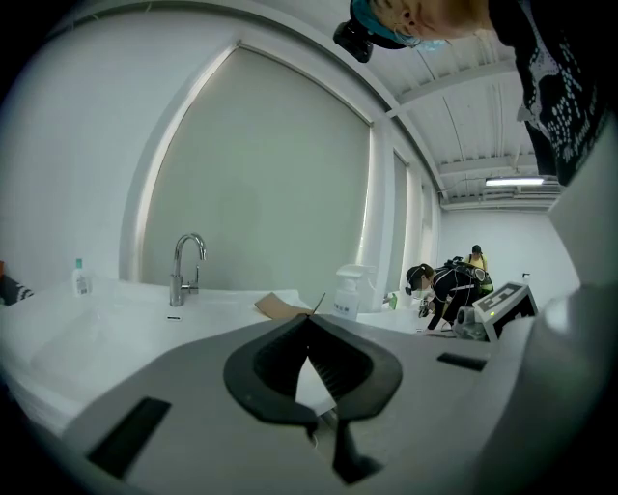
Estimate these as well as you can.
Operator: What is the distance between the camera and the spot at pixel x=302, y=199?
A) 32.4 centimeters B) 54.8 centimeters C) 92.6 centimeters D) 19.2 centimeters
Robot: C)
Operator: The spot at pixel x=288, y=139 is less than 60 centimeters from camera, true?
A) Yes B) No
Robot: B)
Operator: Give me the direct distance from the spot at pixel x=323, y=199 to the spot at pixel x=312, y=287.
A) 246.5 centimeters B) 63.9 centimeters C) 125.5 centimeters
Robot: B)
